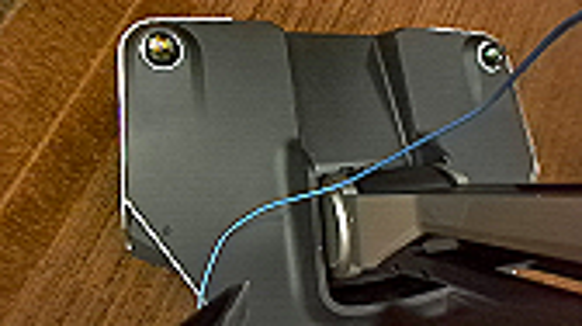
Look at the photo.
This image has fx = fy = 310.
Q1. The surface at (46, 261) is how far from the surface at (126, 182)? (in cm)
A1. around 39.8 cm

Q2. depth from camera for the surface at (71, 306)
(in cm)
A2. around 61.6 cm

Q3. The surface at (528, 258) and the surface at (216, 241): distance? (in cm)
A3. around 31.0 cm

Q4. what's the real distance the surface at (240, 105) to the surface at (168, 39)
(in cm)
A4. around 12.9 cm

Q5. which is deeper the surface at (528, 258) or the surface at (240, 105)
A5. the surface at (240, 105)

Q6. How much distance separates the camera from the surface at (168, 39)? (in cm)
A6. around 42.0 cm

